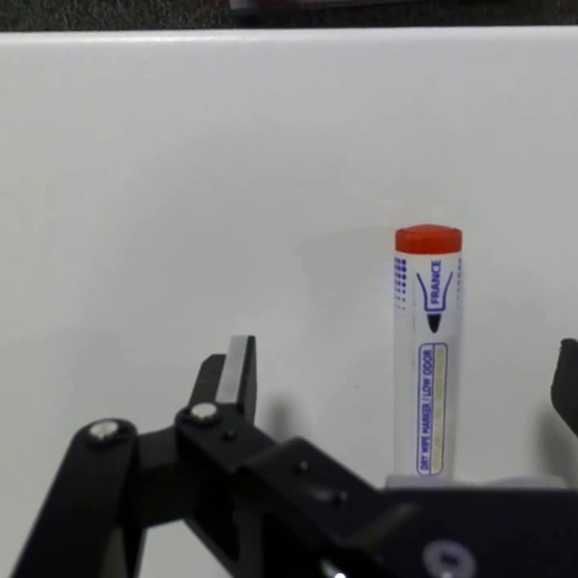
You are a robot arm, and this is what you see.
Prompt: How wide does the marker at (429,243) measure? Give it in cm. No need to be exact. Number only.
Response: 2

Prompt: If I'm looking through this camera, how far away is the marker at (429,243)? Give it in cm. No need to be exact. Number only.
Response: 17

